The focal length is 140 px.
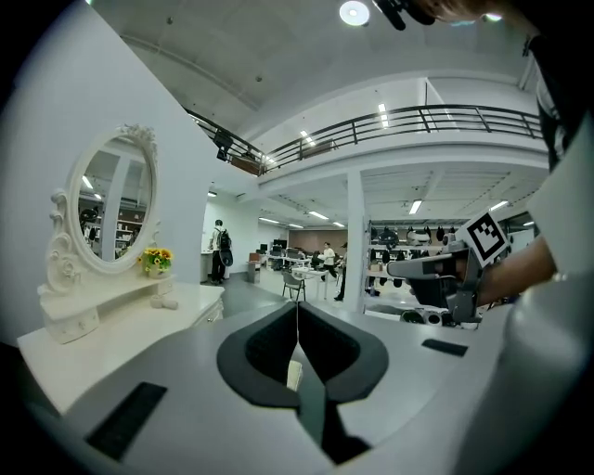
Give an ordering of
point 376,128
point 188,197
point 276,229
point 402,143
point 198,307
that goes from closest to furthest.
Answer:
point 198,307, point 188,197, point 402,143, point 376,128, point 276,229

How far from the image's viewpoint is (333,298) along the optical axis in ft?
11.48

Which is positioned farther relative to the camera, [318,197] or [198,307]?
[318,197]

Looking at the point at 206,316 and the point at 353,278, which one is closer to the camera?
the point at 206,316

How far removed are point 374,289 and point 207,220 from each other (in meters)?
4.27

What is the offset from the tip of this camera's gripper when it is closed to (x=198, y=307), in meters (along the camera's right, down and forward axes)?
(-0.477, 0.293, 0.437)

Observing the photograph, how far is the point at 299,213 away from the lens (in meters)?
5.32

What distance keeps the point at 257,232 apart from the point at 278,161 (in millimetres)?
2789

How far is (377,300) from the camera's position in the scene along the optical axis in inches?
73.44

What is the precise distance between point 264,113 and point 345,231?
534.1 centimetres

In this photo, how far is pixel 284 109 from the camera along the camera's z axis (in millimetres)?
3519

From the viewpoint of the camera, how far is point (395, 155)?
5.600 feet

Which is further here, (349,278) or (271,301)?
(271,301)

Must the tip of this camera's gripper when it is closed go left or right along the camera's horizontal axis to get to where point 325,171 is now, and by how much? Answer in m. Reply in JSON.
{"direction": "right", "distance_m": 0.523}

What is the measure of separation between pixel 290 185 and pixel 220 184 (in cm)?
177.6

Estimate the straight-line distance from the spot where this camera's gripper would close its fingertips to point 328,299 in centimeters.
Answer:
378.8

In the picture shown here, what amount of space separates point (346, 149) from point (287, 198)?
253.3cm

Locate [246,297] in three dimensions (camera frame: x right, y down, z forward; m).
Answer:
(-0.997, 1.243, 2.581)

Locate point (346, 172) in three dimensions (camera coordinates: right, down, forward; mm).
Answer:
(852, -1075, 2194)

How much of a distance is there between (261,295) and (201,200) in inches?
91.12

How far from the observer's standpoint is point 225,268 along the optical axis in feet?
11.01

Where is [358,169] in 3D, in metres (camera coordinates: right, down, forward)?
(1.023, -1.087, 2.076)

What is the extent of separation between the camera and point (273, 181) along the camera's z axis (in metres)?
3.21

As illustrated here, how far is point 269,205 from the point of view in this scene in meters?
4.96

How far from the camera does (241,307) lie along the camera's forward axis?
210.2cm

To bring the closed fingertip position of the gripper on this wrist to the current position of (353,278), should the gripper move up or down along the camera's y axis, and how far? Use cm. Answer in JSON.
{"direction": "down", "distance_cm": 60.6}

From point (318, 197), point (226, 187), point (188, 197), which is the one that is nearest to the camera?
point (188, 197)
